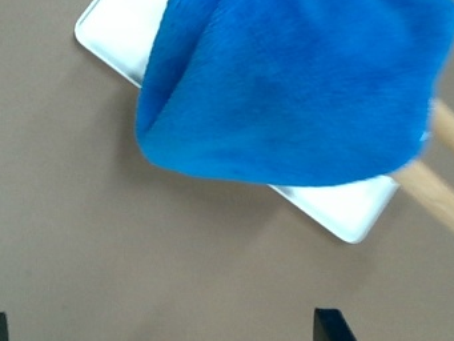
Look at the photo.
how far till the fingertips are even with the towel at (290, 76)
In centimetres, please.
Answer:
Around 4.5cm to go.
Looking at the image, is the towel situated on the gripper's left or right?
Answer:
Right!
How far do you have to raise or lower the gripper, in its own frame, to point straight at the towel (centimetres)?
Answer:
About 7.8cm up.
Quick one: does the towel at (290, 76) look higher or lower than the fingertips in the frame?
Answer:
The towel at (290, 76) is higher in the frame.
